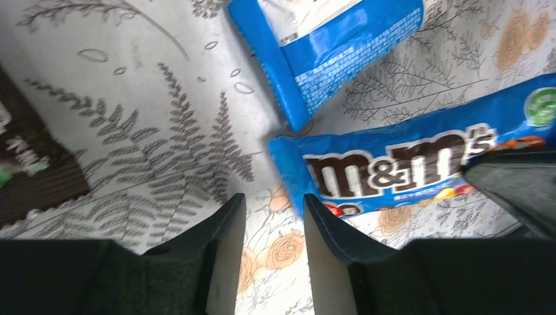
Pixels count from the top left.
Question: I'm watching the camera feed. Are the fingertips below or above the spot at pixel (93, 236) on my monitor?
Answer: In the frame, the fingertips are above the spot at pixel (93, 236).

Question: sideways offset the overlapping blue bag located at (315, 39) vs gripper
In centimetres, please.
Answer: The off-center distance of the overlapping blue bag located at (315, 39) from the gripper centerline is 1.8 centimetres to the right.

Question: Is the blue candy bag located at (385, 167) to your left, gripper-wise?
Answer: no

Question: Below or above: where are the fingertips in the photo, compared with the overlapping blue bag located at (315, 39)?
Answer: The fingertips appear below the overlapping blue bag located at (315, 39) in the photo.

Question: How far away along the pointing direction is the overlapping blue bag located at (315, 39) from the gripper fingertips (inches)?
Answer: Projected onto the approach axis, the distance from the fingertips to the overlapping blue bag located at (315, 39) comes to 1.5 inches.

